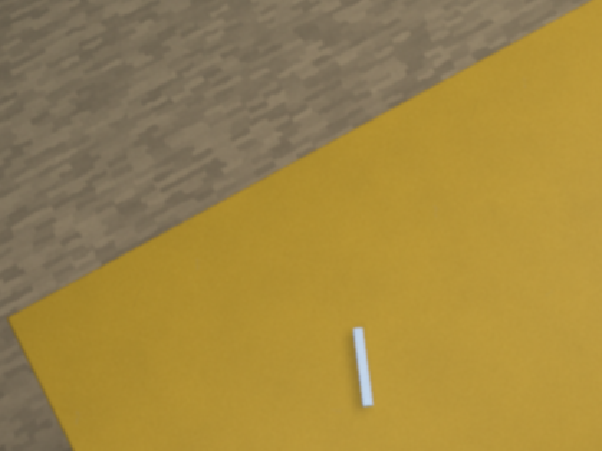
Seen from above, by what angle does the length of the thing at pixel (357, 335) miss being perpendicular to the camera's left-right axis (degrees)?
4
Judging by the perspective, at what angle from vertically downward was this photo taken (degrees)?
24
